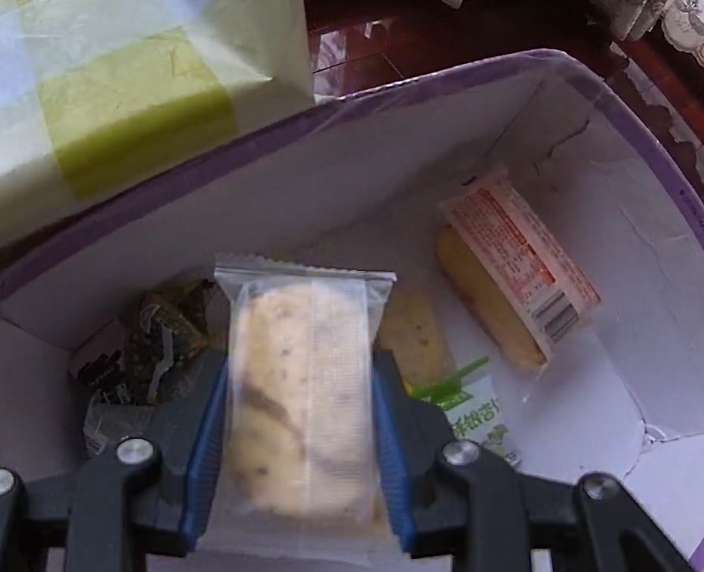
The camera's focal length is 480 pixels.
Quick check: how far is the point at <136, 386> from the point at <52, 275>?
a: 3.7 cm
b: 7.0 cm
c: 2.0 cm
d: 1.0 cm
b: 7.0 cm
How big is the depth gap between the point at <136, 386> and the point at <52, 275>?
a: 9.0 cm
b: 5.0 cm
b: 5.0 cm
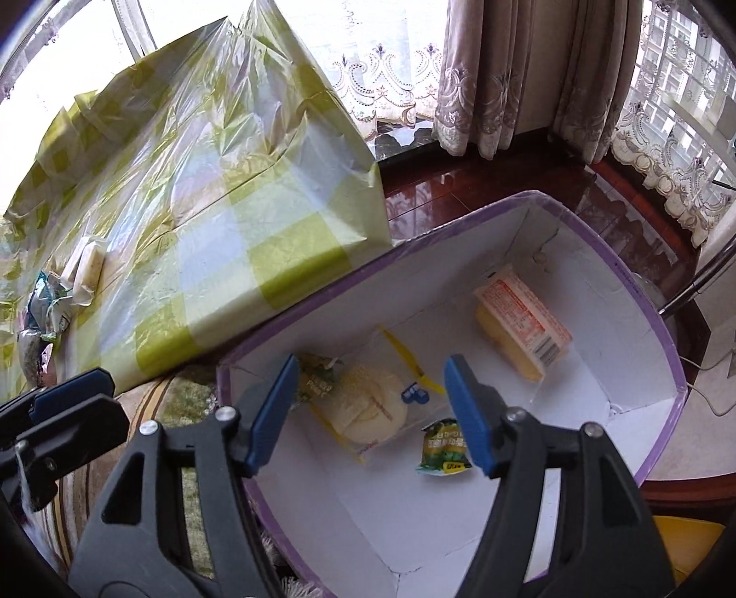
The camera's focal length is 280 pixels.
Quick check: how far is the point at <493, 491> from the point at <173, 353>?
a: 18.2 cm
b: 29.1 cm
b: 29.1 cm
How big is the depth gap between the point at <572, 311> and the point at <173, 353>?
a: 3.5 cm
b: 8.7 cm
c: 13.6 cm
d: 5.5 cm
b: 8.7 cm
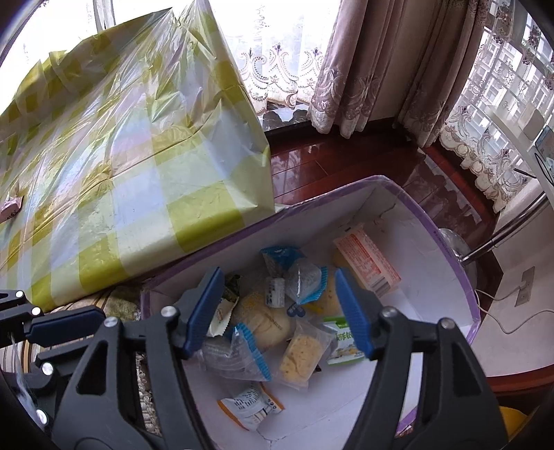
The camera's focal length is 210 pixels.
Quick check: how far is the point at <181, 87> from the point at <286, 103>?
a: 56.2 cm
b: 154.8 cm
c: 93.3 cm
c: 93.3 cm
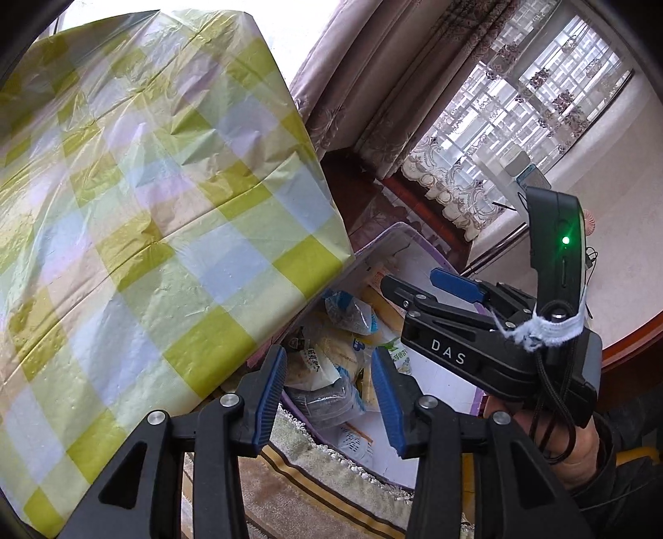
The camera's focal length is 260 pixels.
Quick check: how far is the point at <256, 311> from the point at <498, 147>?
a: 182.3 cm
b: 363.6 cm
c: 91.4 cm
a: 182.3 cm
